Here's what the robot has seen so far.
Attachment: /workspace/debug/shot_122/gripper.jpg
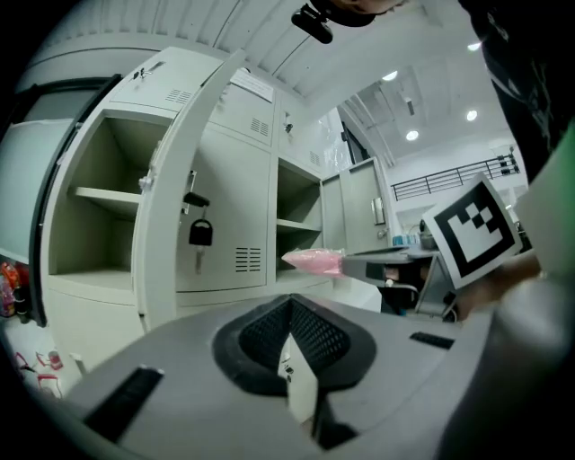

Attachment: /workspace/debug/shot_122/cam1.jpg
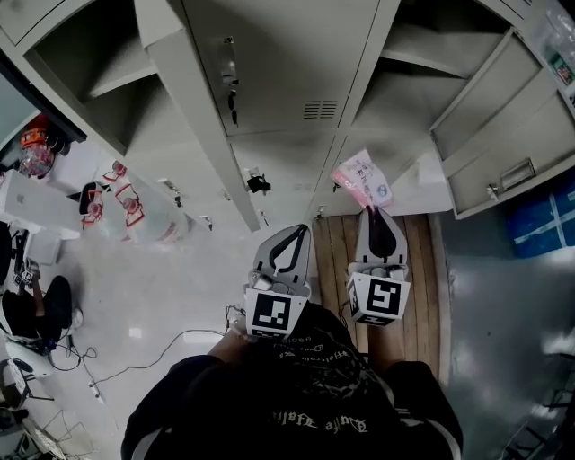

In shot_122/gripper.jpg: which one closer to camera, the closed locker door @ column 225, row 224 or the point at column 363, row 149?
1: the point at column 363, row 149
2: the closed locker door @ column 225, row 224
2

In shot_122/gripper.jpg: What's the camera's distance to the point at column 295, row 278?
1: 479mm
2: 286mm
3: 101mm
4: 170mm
1

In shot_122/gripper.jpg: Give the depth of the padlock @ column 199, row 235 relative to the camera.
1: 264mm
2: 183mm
1

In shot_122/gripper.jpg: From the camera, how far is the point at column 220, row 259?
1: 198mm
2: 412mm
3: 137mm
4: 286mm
4

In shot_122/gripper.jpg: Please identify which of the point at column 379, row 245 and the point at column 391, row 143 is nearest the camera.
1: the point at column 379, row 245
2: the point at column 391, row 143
1

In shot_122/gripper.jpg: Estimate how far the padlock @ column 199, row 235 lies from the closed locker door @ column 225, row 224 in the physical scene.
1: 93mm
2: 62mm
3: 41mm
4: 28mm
2

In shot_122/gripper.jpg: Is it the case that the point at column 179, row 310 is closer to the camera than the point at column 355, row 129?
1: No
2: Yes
2

